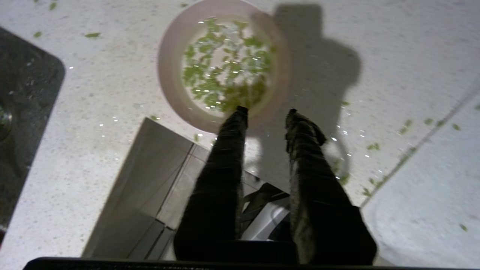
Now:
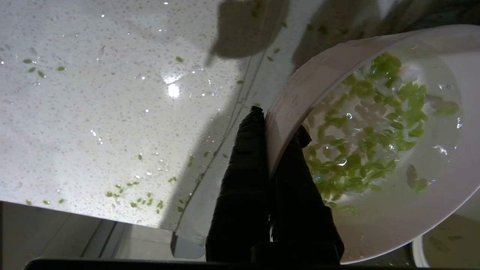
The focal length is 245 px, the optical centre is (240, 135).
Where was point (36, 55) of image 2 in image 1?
out of view
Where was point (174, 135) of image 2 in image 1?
[392, 87]
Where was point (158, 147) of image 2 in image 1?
[368, 98]
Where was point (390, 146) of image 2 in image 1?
out of view
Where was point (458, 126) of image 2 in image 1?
out of view
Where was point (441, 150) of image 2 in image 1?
out of view
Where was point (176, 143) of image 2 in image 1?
[390, 99]
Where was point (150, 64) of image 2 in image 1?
out of view
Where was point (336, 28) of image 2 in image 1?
out of view
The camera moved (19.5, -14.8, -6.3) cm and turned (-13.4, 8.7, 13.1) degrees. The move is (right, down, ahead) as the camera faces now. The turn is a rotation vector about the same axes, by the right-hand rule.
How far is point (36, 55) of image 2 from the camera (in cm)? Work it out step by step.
Same point in image 1: out of view, so can't triangulate
Depth by eye ≈ 26.8 cm
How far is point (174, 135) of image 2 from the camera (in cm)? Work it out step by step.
Same point in image 1: (392, 87)
Lens distortion: small
Without the rotation = (392, 87) rotated by (13.4, -8.7, -13.1) degrees = (335, 0)
Shift in x = 335 - 174 = 161 px
Pixels from centre = 335 - 240 = 95 px
Depth = (focal length × move right - pixels from centre × move ahead) / shift = (245 × 19.5 - 95 × (-6.3)) / 161 = (4777.5 - (-598.5)) / 161 = 5376 / 161 = 33.4 cm
